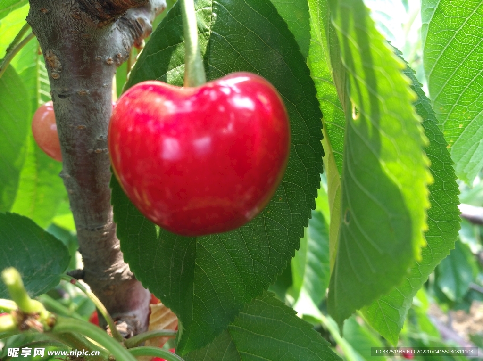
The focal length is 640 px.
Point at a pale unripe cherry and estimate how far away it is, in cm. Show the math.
Position in the image: (47, 130)
Edge pixels: (45, 103), (52, 158)
Span in the image = √((52 − 45)² + (158 − 103)²) = 55 px
Physical span ≈ 1.4 cm
Depth = focal length × physical span ÷ span in the image = 640 × 1.4 ÷ 55 = 16.3 cm
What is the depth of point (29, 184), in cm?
19.9
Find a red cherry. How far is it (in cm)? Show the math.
Position in the image: (200, 151)
Edge pixels: (112, 162), (288, 140)
Span in the image = √((288 − 112)² + (162 − 140)²) = 177 px
Physical span ≈ 2.7 cm
Depth = focal length × physical span ÷ span in the image = 640 × 2.7 ÷ 177 = 9.8 cm
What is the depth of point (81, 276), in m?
0.155
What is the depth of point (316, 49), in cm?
13.8
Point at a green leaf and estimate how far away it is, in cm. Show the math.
Position in the image: (438, 225)
Edge pixels: (395, 344), (414, 74)
Span in the image = √((414 − 395)² + (344 − 74)²) = 271 px
Physical span ≈ 5.7 cm
Depth = focal length × physical span ÷ span in the image = 640 × 5.7 ÷ 271 = 13.5 cm
